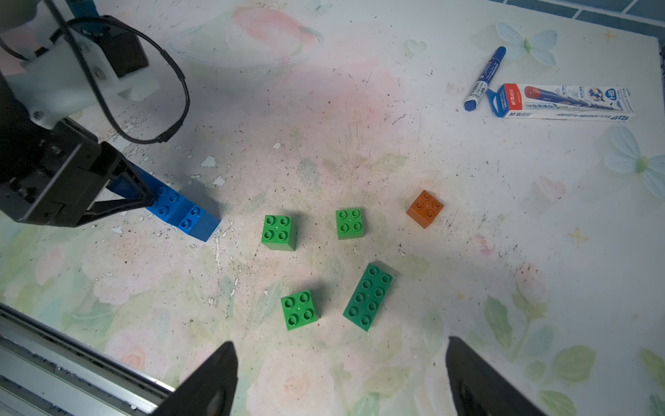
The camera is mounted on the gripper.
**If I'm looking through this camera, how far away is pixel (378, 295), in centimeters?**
about 26.0 centimeters

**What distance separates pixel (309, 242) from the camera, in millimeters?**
about 301 millimeters

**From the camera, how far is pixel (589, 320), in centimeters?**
about 26.8 centimeters

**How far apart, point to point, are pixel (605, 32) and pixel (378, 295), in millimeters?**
about 575 millimeters

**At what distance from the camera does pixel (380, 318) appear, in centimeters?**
about 27.3 centimeters

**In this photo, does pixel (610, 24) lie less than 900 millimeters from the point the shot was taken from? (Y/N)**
Y

